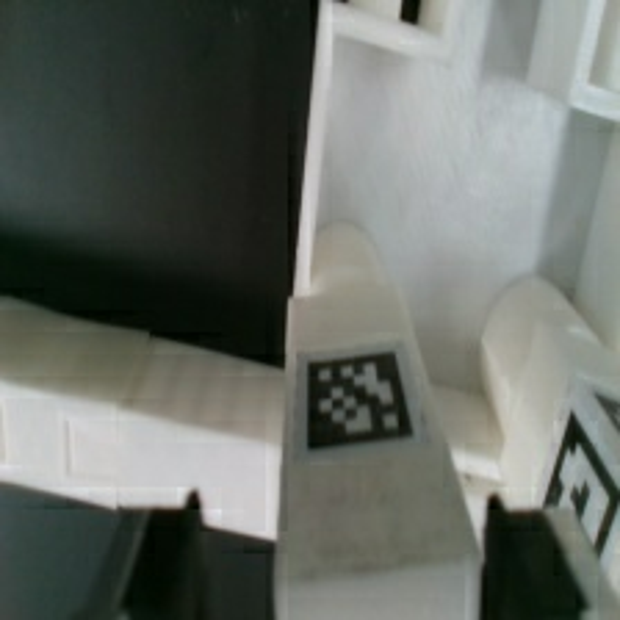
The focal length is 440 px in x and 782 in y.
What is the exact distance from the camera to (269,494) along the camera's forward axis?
0.139 metres

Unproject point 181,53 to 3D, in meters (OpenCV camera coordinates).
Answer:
(-0.042, -0.045, 0.138)

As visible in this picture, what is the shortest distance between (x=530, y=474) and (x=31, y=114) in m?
0.166

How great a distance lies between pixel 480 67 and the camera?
0.458 ft

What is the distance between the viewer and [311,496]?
0.252ft

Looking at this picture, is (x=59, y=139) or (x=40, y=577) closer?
(x=59, y=139)

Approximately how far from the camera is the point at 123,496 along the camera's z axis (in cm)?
14.0

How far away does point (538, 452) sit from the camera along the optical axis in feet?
0.408

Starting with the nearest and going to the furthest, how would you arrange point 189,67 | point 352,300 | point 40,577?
point 352,300, point 189,67, point 40,577

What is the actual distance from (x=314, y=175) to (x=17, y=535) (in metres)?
0.151

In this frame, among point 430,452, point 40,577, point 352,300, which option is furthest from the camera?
point 40,577

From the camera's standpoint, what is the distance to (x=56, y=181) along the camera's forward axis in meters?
0.146

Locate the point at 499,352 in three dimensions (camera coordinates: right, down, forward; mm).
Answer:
(63, 9, 148)

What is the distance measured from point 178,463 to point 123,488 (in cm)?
1.9

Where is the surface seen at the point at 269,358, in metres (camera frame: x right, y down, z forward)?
(-0.017, 0.011, 0.162)

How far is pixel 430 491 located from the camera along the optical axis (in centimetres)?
7.6

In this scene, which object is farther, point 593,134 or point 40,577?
point 40,577

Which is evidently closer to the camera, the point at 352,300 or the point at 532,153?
the point at 352,300

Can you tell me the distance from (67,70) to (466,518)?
13.7 centimetres

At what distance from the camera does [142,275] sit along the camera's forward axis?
0.154 m

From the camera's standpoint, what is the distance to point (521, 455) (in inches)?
5.19

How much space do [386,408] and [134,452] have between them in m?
0.086

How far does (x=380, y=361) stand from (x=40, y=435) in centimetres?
10.7
